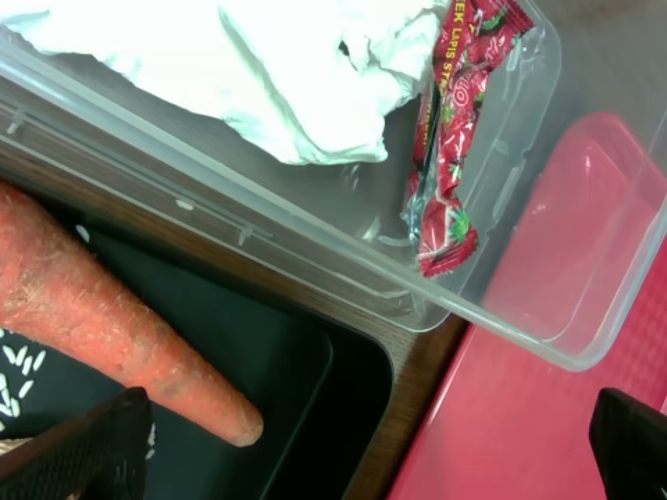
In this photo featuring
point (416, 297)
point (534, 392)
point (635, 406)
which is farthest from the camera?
point (534, 392)

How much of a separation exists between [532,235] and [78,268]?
24.0 cm

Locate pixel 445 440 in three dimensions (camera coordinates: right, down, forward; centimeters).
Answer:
(6.8, 11.6, 26.6)

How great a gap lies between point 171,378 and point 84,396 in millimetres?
40

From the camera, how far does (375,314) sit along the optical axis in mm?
232

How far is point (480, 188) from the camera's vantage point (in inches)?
9.61

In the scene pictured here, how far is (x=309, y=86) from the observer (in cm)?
15.2

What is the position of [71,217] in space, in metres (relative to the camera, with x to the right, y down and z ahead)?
(-0.089, -0.011, 0.163)

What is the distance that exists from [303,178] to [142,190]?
0.215ft

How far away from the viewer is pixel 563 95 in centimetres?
26.7

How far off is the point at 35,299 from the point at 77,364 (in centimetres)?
4.7

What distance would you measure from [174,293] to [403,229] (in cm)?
10.9

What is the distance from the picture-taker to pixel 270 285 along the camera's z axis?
0.20m

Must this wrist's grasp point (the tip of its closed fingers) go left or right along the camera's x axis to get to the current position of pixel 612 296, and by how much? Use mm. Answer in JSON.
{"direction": "right", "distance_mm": 92}

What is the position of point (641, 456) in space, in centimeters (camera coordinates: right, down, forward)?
(5.3, 3.6, 7.3)

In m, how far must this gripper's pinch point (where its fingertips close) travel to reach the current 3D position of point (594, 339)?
0.10

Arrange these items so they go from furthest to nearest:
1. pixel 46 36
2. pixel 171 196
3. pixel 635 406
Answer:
pixel 171 196 → pixel 46 36 → pixel 635 406

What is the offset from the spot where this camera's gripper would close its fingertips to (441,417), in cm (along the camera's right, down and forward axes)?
(5.6, 6.5, 16.7)

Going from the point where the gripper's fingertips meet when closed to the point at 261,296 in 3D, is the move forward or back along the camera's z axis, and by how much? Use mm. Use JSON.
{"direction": "forward", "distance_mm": 98}

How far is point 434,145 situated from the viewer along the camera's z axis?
0.20m

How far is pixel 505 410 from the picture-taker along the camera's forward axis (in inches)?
11.26

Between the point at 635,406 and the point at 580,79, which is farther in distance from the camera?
the point at 580,79

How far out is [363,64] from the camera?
0.574 ft

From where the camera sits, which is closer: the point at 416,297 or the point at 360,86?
the point at 360,86

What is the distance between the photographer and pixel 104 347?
0.500 ft

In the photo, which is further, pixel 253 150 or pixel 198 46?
pixel 253 150

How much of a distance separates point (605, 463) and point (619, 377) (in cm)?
31.8
